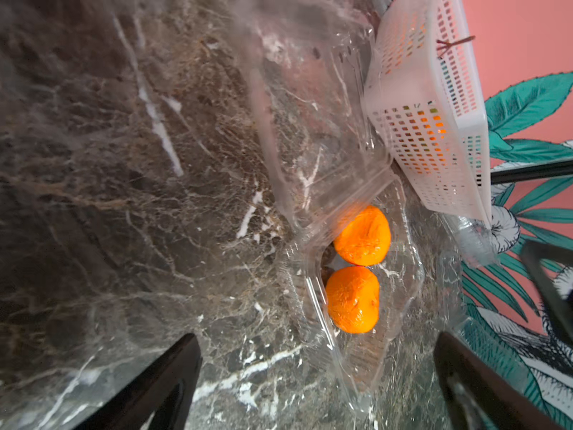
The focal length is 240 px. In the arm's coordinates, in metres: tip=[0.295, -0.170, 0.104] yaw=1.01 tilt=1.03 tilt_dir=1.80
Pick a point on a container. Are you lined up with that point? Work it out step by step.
Container: pixel (305, 42)
Spot straight below the gripper: (205, 311)
Error right in the image: about 0.081 m
Error up in the image: about 0.238 m
Image right, in the arm's axes = (cos(yaw), sin(yaw)) = (cos(1.01), sin(1.01)) = (0.532, 0.847)
Image up, in the arm's axes = (-sin(yaw), cos(yaw)) = (-0.847, 0.532)
Move = error right * image right + error up * image up = 0.081 * (0.532, 0.847) + 0.238 * (-0.847, 0.532) = (-0.158, 0.195) m
Target = tip + move = (0.295, -0.170) + (-0.158, 0.195) = (0.137, 0.025) m
Length of the move = sqrt((-0.158)^2 + 0.195^2) = 0.251 m
Lined up (within 0.02 m)? 0.251 >= 0.02, so no
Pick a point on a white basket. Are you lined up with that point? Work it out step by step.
White basket: pixel (424, 108)
Spot straight below the gripper: (205, 311)
Error right in the image: about 0.185 m
Error up in the image: about 0.183 m
Image right, in the arm's axes = (cos(yaw), sin(yaw)) = (cos(1.01), sin(1.01)) = (0.532, 0.847)
Image up, in the arm's axes = (-sin(yaw), cos(yaw)) = (-0.847, 0.532)
Move = error right * image right + error up * image up = 0.185 * (0.532, 0.847) + 0.183 * (-0.847, 0.532) = (-0.057, 0.254) m
Target = tip + move = (0.295, -0.170) + (-0.057, 0.254) = (0.238, 0.084) m
Length of the move = sqrt((-0.057)^2 + 0.254^2) = 0.260 m
Lined up (within 0.02 m)? 0.260 >= 0.02, so no
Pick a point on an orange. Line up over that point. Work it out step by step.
Orange: pixel (353, 282)
Spot straight below the gripper: (205, 311)
Error right in the image: about 0.113 m
Error up in the image: about 0.011 m
Image right, in the arm's axes = (cos(yaw), sin(yaw)) = (cos(1.01), sin(1.01)) = (0.532, 0.847)
Image up, in the arm's axes = (-sin(yaw), cos(yaw)) = (-0.847, 0.532)
Move = error right * image right + error up * image up = 0.113 * (0.532, 0.847) + 0.011 * (-0.847, 0.532) = (0.051, 0.102) m
Target = tip + move = (0.295, -0.170) + (0.051, 0.102) = (0.346, -0.068) m
Length of the move = sqrt(0.051^2 + 0.102^2) = 0.114 m
Lined up before the move (within 0.02 m)? 0.114 >= 0.02, so no
